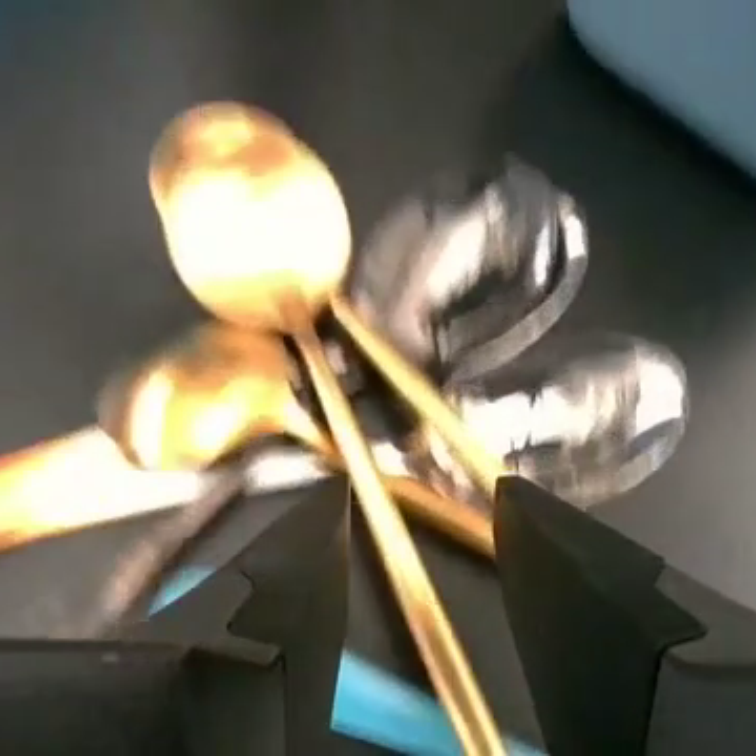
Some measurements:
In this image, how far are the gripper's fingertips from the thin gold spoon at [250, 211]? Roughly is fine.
approximately 73 mm

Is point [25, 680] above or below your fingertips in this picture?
below

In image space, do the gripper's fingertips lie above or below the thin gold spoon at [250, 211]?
below

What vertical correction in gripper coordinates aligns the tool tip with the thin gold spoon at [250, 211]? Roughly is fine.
41 mm up

